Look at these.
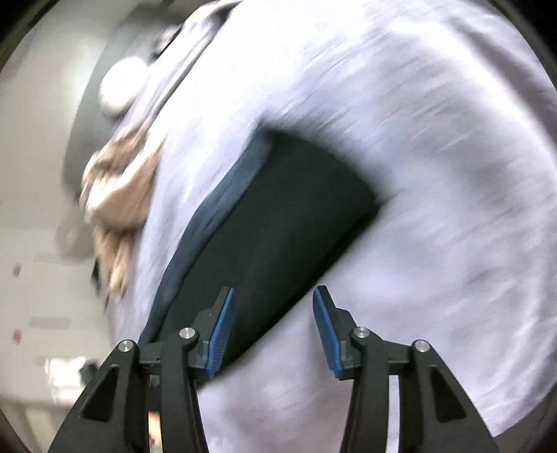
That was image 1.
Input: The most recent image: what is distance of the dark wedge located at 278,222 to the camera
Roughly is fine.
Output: 16 centimetres
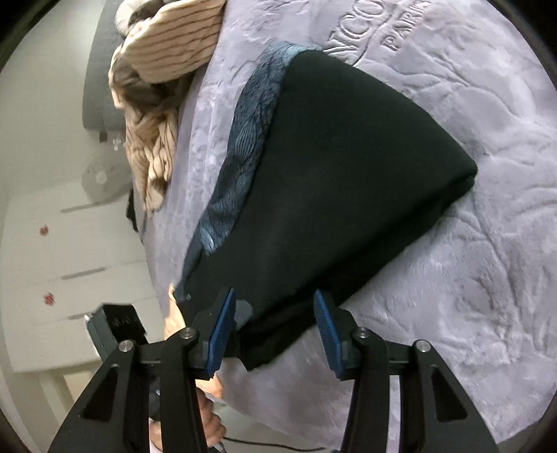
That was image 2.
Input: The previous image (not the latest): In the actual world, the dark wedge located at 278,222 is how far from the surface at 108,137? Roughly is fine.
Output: 175 centimetres
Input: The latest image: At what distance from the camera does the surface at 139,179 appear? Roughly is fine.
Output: 65 centimetres
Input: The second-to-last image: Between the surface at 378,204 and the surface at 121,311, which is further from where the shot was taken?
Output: the surface at 121,311
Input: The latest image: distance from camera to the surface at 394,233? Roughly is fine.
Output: 9 centimetres
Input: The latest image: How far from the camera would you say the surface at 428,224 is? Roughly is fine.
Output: 8 centimetres
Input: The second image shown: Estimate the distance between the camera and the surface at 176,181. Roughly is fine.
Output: 40 centimetres
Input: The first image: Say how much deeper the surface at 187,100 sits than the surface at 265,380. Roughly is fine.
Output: 20 centimetres
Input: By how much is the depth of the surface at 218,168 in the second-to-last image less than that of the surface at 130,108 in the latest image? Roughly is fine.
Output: 11 centimetres
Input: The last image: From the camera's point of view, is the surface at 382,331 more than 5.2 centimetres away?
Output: yes
